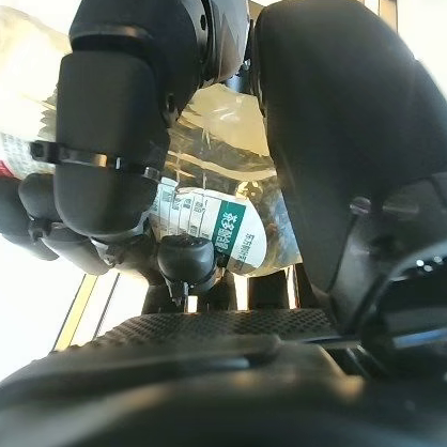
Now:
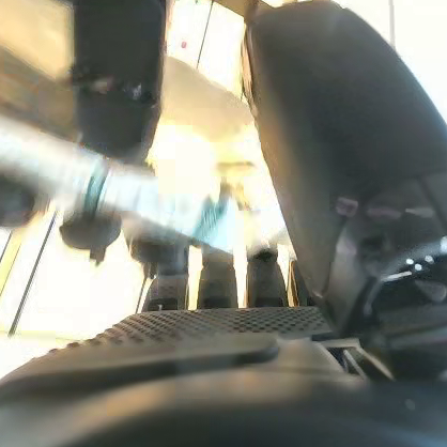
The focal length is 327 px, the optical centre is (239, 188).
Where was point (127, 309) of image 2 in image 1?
hidden
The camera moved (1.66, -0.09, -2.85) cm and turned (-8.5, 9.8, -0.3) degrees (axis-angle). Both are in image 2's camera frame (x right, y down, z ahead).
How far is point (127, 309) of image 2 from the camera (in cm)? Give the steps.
Same point in image 1: hidden, so can't triangulate
Depth ≈ 82.4 cm
